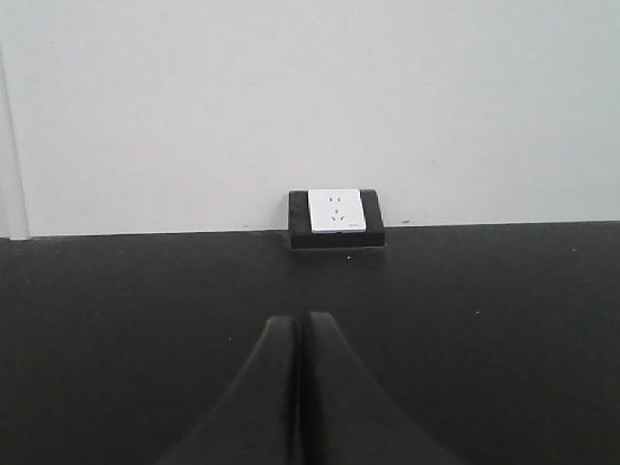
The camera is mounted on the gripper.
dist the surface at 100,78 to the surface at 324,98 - 342 millimetres.
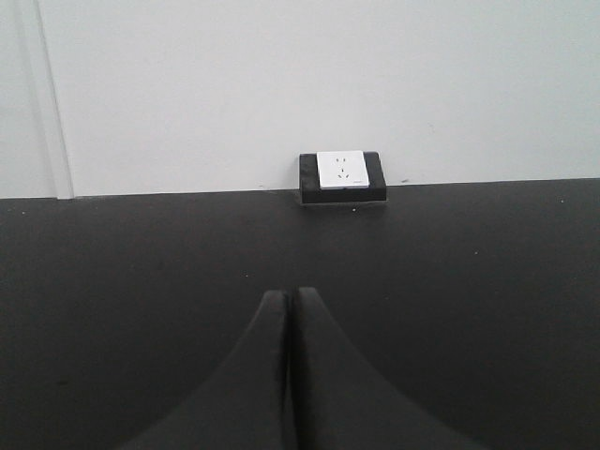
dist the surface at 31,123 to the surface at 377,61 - 623 millimetres.
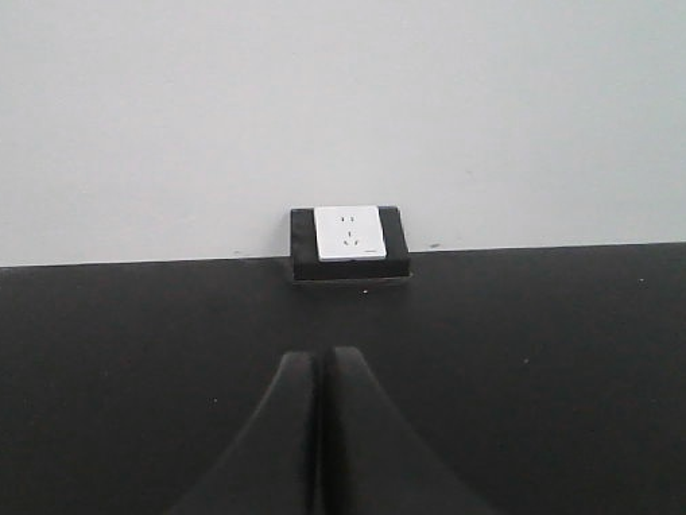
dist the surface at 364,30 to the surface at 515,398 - 478 millimetres.
